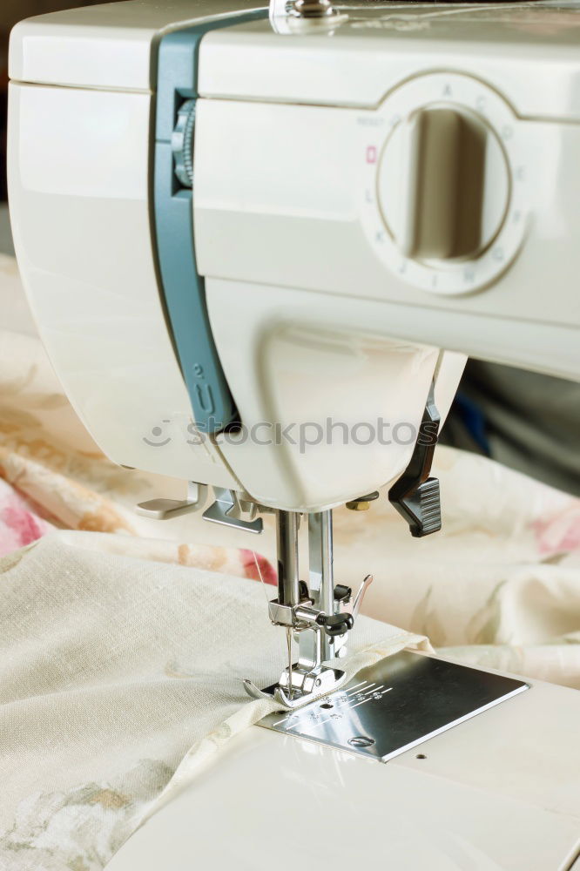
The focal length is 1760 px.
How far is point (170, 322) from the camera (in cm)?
45.4
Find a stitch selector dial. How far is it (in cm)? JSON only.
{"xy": [444, 184], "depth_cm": 39.3}
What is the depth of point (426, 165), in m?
0.39
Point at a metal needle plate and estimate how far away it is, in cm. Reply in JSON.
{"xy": [396, 705], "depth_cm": 50.9}
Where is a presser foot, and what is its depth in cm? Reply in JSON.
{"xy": [299, 687], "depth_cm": 51.2}
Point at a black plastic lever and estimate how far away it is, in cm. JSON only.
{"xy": [418, 479], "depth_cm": 50.0}
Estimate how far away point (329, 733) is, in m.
0.49
